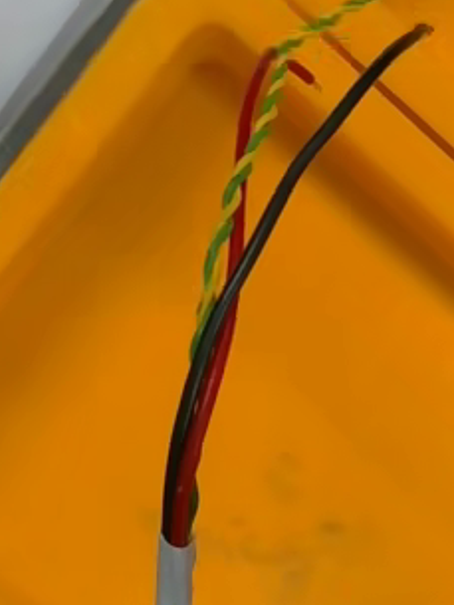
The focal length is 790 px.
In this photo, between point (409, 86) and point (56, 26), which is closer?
point (409, 86)

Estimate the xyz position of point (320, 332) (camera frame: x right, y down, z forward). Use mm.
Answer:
(36, 12, 308)

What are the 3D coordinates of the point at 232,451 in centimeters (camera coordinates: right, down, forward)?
(0.2, 6.1, 31.9)

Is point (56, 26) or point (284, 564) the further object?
point (284, 564)

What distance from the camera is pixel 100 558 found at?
33.0cm

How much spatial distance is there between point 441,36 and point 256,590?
232 millimetres

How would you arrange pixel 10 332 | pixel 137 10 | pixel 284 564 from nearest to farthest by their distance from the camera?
pixel 137 10 → pixel 10 332 → pixel 284 564

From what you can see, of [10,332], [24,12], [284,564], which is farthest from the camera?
[284,564]

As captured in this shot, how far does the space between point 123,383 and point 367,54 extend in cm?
15.8

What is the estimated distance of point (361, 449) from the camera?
32.0cm

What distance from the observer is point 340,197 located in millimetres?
296

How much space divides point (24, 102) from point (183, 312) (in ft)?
0.321

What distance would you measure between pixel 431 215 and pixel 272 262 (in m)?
0.079

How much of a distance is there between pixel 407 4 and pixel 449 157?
0.263ft

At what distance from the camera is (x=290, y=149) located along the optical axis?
0.291 m

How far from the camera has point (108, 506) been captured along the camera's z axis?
0.325 meters

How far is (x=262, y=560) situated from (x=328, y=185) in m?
0.159

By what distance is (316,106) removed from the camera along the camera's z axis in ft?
0.741

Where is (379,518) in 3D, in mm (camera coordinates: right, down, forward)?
(63, 90, 327)

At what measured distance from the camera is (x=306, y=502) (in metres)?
0.325

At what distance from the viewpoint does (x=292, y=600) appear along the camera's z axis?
0.336 m

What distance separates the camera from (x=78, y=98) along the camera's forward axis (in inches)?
8.76

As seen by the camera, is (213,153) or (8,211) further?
(213,153)
